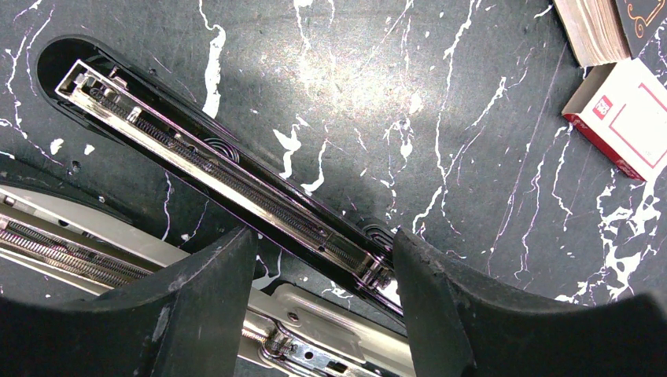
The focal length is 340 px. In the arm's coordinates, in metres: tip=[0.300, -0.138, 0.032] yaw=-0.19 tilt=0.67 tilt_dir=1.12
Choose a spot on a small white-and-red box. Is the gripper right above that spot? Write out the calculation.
Small white-and-red box: at (614, 110)
Going straight down, the gripper lands at: (320, 229)
Error right in the image ≈ 0.151 m
Error up in the image ≈ 0.053 m
Image right, in the arm's axes = (cos(yaw), sin(yaw)) = (cos(-0.19), sin(-0.19)) = (0.982, -0.189)
Image up, in the arm's axes = (-sin(yaw), cos(yaw)) = (0.189, 0.982)
Move = error right * image right + error up * image up = 0.151 * (0.982, -0.189) + 0.053 * (0.189, 0.982) = (0.158, 0.024) m
New position = tip + move = (0.300, -0.138) + (0.158, 0.024) = (0.458, -0.114) m
Distance to move = sqrt(0.158^2 + 0.024^2) = 0.160 m
Lined up (within 0.02 m)? 0.160 >= 0.02, so no
